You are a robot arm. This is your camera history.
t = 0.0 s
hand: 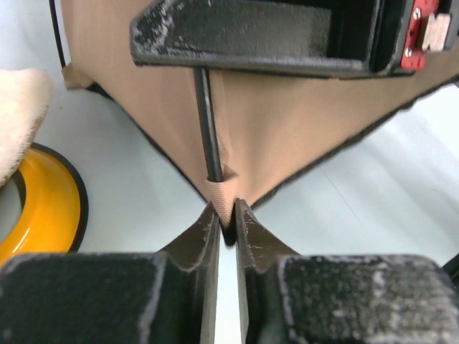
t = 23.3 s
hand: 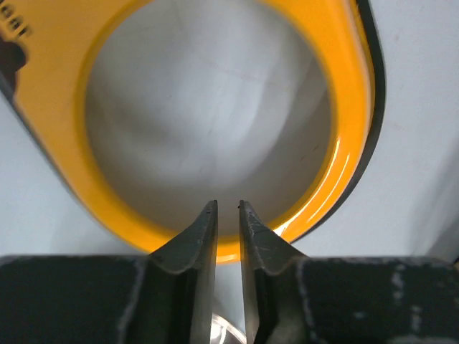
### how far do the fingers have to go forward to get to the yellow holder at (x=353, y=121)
2.9 centimeters or so.

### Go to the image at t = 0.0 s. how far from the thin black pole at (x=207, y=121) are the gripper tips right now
Around 5.3 centimeters, I'd say.

